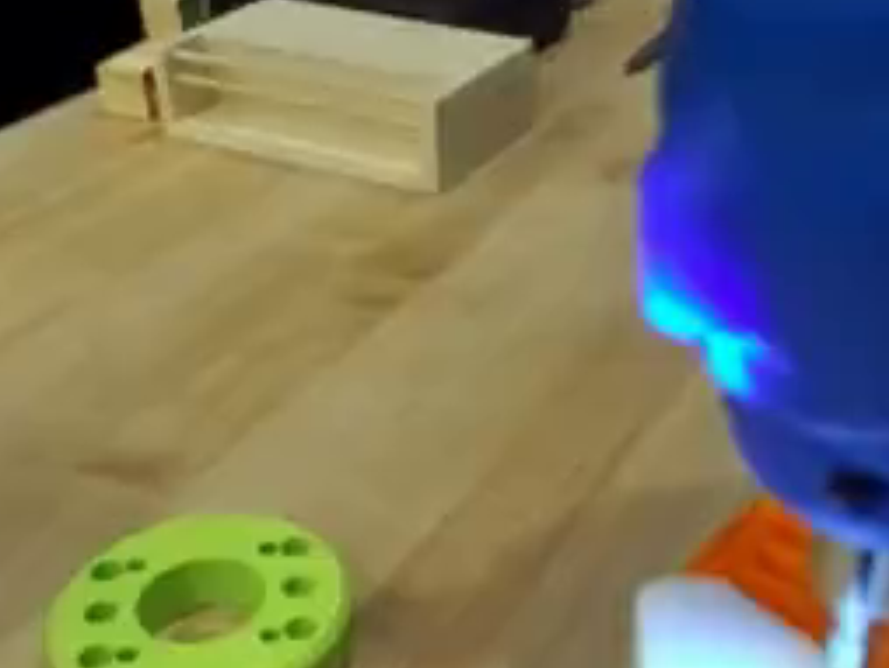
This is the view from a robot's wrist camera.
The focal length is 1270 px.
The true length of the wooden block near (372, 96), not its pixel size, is 21.6 centimeters.
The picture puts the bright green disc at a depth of 39.6 centimeters.
